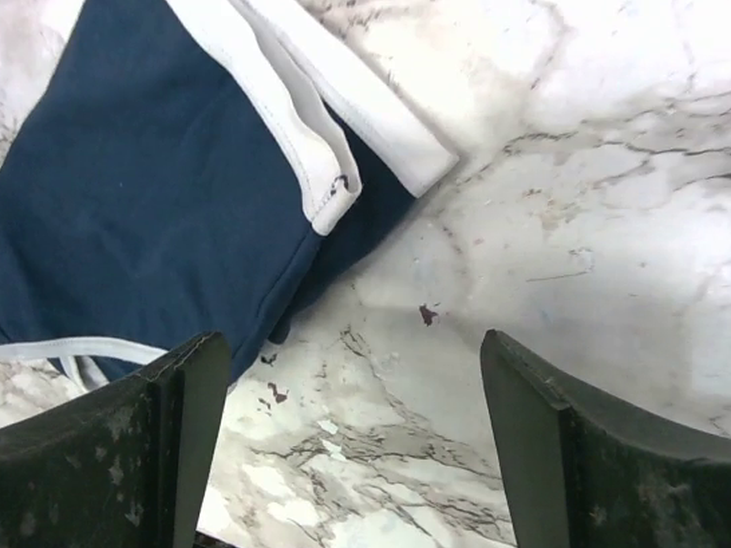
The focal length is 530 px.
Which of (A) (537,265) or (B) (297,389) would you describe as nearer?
(A) (537,265)

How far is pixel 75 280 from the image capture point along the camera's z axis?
9.36 inches

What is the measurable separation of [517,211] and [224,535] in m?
0.21

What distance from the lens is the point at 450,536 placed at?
0.20 m

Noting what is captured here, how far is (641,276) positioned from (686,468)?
110 mm

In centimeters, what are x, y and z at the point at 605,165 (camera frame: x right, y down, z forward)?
(6.7, -3.0, 14.4)

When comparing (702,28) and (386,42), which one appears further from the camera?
(386,42)

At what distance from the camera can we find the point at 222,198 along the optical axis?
195mm

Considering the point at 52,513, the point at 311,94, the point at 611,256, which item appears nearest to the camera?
the point at 52,513

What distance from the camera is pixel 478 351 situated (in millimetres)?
175

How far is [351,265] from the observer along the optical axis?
0.18m

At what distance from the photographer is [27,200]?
9.04 inches

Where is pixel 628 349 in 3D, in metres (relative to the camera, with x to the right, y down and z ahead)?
(0.078, 0.022, 0.154)

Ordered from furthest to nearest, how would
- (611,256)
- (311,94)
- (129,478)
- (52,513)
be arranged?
(311,94) > (611,256) > (129,478) > (52,513)

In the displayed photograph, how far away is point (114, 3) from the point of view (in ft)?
0.64

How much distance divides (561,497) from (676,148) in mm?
100

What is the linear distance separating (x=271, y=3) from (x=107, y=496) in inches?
6.03

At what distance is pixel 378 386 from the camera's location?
0.20 metres

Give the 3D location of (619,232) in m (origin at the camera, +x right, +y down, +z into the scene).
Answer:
(0.072, -0.012, 0.147)

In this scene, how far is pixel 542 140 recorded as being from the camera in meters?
0.15

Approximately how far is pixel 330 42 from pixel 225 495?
0.677 ft

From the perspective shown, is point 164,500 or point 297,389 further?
point 297,389
